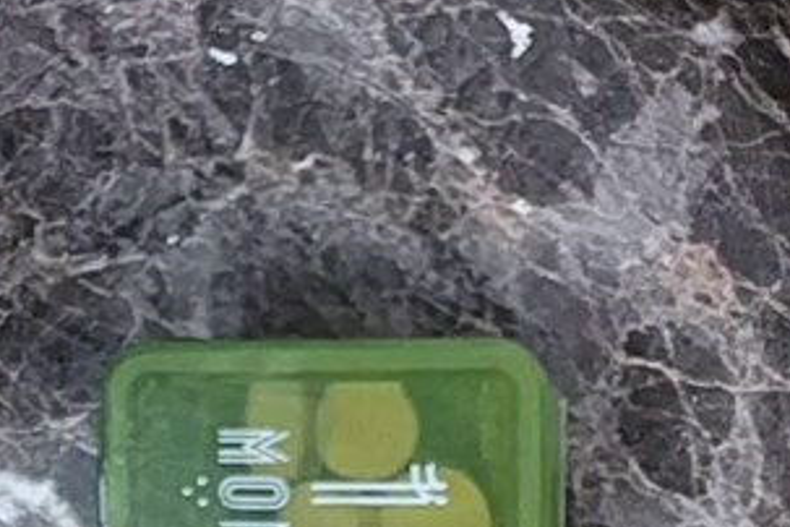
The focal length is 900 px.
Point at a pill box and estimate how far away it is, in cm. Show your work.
Location: (316, 499)
Opposite edges: (102, 499), (561, 499)
Size in pixels = 561 − 102 = 459 px
Real size ≈ 4.1 cm
Distance from the camera = focal length × real size ÷ size in pixels = 900 × 4.1 ÷ 459 = 8.0 cm
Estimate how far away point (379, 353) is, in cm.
7.7
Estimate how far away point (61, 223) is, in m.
0.105
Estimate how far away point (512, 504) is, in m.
0.074
